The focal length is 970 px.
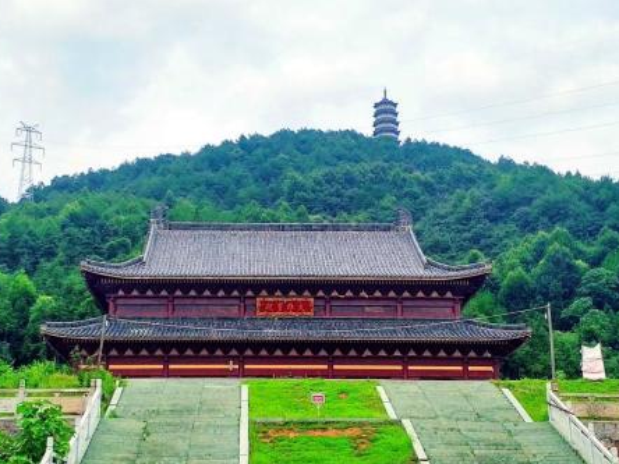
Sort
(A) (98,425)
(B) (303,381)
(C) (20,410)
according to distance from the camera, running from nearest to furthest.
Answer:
(C) (20,410) < (A) (98,425) < (B) (303,381)

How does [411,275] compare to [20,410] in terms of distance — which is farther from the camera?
[411,275]

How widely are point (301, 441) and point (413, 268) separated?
17.6 m

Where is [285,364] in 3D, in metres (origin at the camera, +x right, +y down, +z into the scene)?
(-0.96, 5.17, 37.99)

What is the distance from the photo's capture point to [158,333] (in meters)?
37.3

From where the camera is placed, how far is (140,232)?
253 feet

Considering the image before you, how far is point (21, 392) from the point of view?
26.0 metres

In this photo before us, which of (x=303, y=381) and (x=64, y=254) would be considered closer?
(x=303, y=381)

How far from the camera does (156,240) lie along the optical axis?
45.2m

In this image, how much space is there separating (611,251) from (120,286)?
4858 centimetres

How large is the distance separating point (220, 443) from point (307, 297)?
15160 millimetres

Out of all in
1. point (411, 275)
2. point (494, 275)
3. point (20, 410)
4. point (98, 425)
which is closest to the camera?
point (20, 410)

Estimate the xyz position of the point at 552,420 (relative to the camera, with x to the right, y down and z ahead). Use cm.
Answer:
(695, 537, 2792)

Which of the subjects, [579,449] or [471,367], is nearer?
[579,449]

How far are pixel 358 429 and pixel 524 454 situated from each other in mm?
4433

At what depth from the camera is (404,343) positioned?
3768 cm

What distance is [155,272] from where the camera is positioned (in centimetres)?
4003

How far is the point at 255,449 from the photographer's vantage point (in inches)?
986

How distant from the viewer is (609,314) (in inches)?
2548

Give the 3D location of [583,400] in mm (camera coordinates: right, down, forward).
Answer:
(7695, 4737, 27461)

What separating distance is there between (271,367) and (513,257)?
43.1 metres

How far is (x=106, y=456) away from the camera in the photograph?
24156mm

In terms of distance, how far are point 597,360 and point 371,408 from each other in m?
10.9
